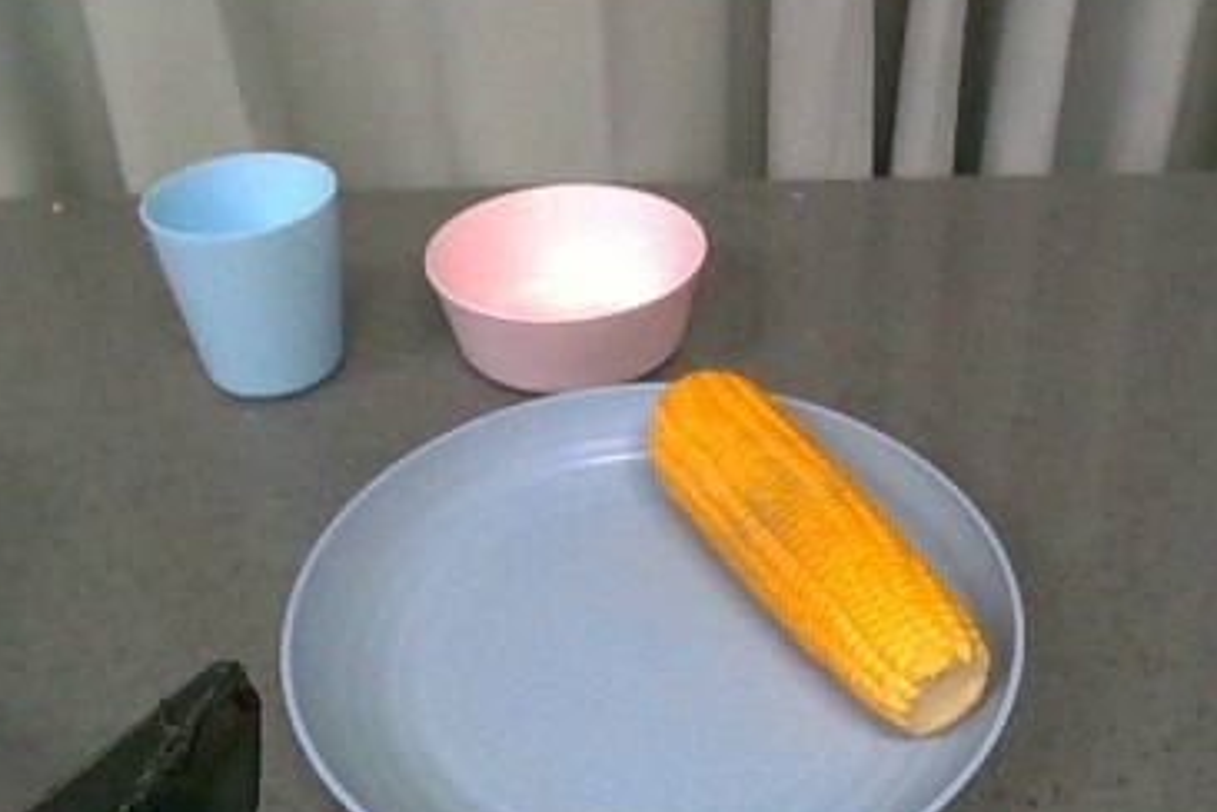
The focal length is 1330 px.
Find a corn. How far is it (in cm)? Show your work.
Location: (793, 520)
Opposite edges: (764, 600), (871, 500)
Span in the image = √((871 − 764)² + (600 − 500)²) = 146 px
Real span ≈ 4.6 cm
Depth = focal length × real span ÷ span in the image = 1330 × 4.6 ÷ 146 = 41.9 cm
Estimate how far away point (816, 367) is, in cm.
58.3
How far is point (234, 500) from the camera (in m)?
0.507
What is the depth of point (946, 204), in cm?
72.7
